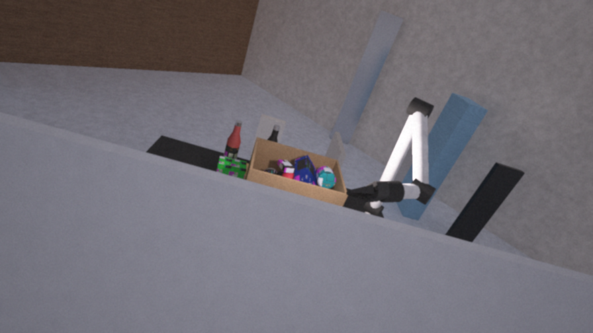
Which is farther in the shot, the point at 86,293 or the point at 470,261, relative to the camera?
the point at 86,293

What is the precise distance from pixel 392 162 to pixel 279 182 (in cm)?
42.5

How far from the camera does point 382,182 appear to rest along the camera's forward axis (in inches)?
34.00

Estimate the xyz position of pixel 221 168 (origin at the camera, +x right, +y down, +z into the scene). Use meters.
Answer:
(-0.318, 0.010, 1.376)

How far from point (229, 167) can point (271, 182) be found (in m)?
0.23

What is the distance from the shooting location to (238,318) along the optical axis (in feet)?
1.73

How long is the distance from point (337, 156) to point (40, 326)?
2532 millimetres

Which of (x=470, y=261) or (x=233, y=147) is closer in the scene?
(x=470, y=261)

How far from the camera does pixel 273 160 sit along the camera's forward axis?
5.036 ft

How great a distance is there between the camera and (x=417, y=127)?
975mm

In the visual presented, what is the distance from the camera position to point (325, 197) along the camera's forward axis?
4.243ft

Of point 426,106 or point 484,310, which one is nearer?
point 484,310

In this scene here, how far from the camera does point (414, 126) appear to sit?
0.98m

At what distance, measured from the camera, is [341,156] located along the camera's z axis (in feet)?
9.38

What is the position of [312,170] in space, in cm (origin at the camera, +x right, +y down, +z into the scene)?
(7.1, 1.9, 142.4)

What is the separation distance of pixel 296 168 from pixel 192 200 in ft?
3.26

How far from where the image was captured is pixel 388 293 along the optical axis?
49.7cm

